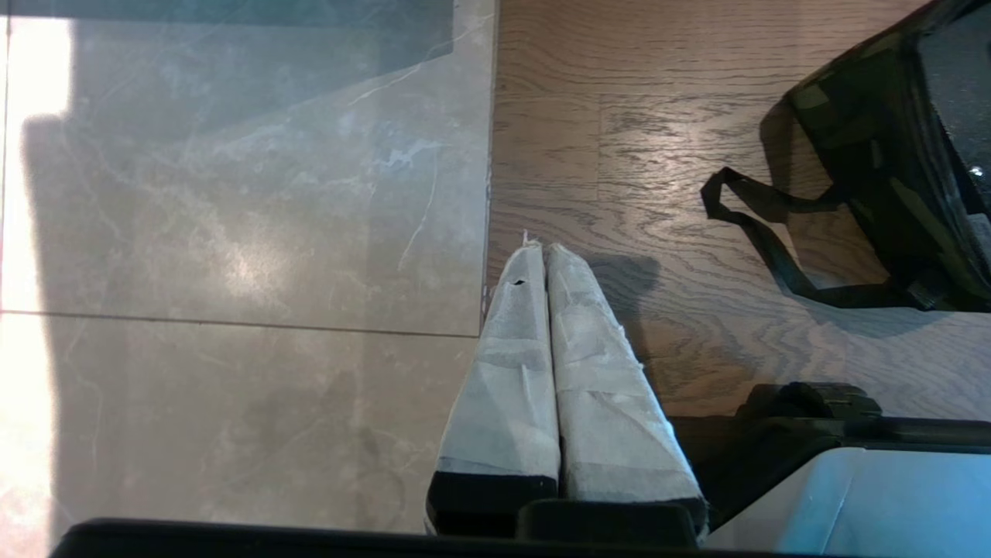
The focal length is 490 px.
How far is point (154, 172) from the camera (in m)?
0.60
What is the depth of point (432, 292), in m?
0.59
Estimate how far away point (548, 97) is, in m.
0.59
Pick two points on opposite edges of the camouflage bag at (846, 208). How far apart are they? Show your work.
Physical size ≈ 28.0 cm
Edge pixels: (846, 53), (846, 307)
Size in the image = 307 − 53 = 254 px
